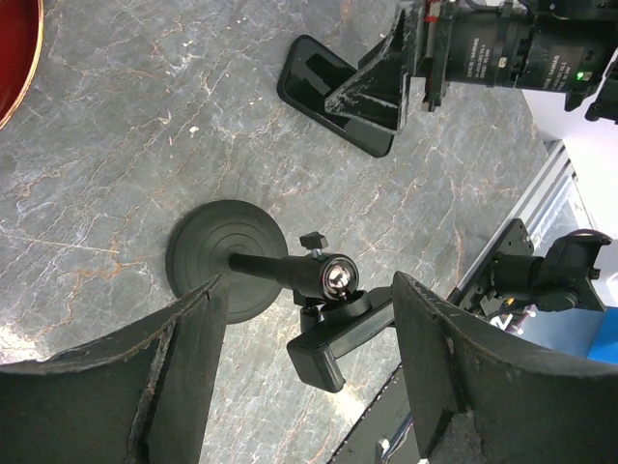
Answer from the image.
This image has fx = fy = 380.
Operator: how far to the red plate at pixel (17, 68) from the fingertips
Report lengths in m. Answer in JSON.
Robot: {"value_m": 0.265}
